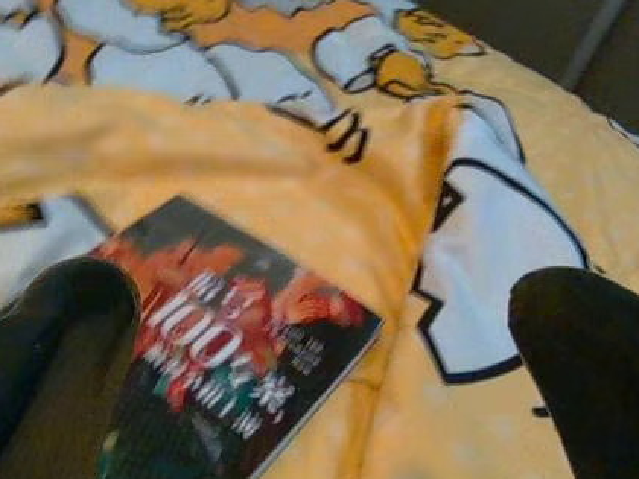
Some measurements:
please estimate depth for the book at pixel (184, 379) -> about 26.1 cm
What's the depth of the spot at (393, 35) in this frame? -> about 60.2 cm
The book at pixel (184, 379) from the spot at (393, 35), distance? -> about 44.6 cm
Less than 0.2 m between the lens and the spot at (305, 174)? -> nope
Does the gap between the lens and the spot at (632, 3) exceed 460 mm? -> yep
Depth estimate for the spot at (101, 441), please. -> about 8.8 cm
